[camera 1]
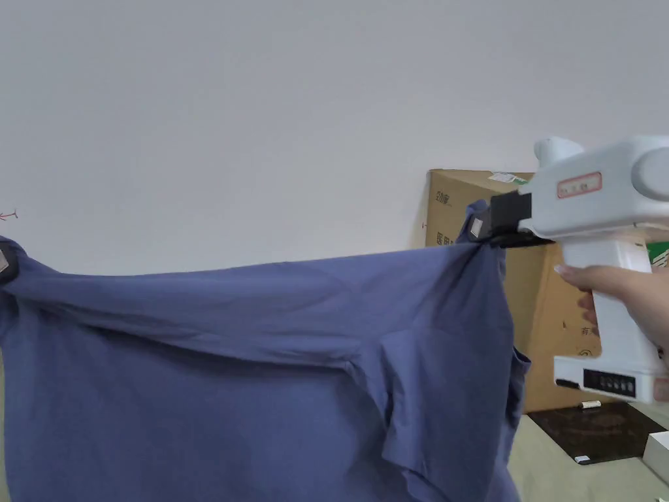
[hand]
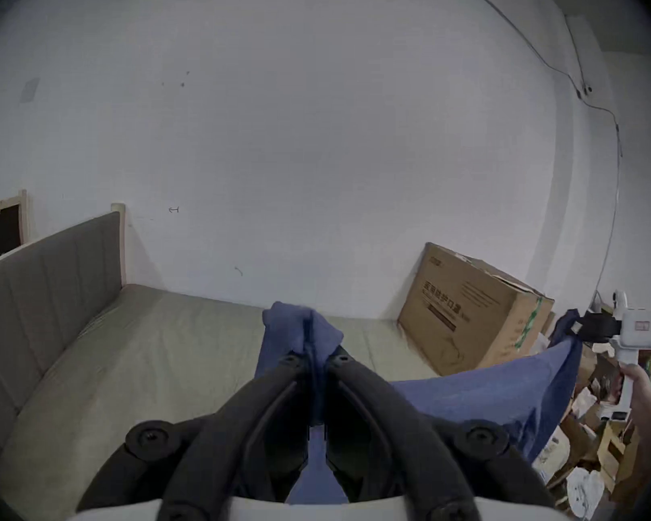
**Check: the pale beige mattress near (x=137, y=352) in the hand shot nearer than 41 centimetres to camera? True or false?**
false

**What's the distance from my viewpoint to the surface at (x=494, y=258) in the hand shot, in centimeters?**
137.6

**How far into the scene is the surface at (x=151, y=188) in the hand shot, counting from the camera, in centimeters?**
75.9

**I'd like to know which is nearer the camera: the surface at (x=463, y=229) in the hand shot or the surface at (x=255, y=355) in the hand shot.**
surface at (x=255, y=355) in the hand shot

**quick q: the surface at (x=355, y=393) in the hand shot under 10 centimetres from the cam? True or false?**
true

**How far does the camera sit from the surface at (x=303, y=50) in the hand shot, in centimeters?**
70.3

